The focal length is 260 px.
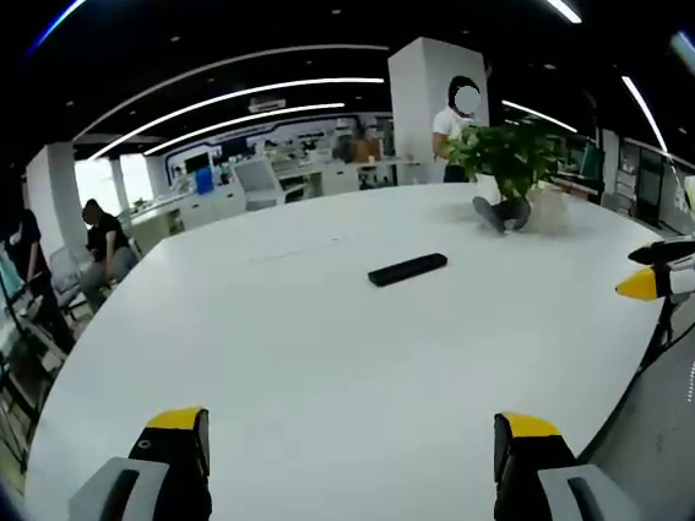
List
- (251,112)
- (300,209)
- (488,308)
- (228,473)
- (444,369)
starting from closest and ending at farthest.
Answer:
(228,473) → (444,369) → (488,308) → (300,209) → (251,112)

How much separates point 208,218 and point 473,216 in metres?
2.414

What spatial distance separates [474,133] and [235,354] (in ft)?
2.566

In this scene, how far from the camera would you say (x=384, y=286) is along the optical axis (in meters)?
0.406

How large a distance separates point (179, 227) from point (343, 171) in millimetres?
1898

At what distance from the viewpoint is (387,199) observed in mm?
953

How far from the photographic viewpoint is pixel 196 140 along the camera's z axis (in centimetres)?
470.1

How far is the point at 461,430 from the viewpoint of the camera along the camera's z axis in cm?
17.3

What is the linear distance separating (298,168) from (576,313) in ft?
9.331

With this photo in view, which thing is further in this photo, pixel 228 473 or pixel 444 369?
pixel 444 369

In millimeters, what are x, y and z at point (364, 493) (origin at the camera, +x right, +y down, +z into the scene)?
(12, 175, 136)

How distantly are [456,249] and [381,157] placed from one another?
9.117 ft

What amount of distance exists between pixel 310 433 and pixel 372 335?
145 mm

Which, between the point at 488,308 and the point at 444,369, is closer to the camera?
the point at 444,369

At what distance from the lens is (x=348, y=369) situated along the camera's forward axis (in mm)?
261

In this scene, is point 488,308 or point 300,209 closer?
point 488,308

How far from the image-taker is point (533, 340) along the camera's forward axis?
250 millimetres

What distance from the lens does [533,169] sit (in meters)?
0.528

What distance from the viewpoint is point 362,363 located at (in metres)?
0.266

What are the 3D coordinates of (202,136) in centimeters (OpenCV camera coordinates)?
(-325.3, -286.7, 471.5)

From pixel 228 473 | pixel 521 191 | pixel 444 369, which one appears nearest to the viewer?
pixel 228 473

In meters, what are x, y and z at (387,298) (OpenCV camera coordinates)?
(0.059, 0.056, 0.375)

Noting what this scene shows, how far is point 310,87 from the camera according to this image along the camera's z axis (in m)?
4.626
